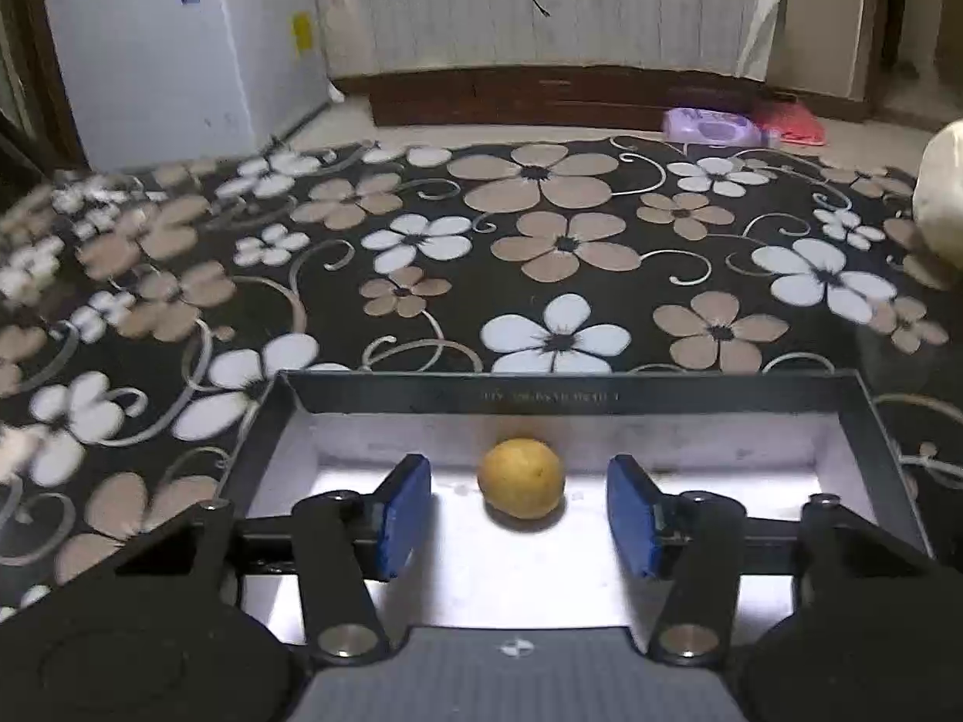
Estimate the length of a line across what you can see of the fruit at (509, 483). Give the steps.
Actual span ≈ 2.4 cm
Edge pixels: (479, 487), (565, 478)
Span in pixels = √((565 − 479)² + (487 − 478)²) = 86 px
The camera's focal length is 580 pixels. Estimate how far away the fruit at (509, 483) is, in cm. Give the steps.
Depth = focal length × actual span / span in pixels = 580 × 2.4 / 86 = 16.2 cm
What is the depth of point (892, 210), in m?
0.314
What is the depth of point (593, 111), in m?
1.561
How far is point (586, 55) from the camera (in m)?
1.460
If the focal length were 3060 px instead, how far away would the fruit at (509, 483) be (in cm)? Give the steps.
Depth = focal length × actual span / span in pixels = 3060 × 2.4 / 86 = 85.4 cm
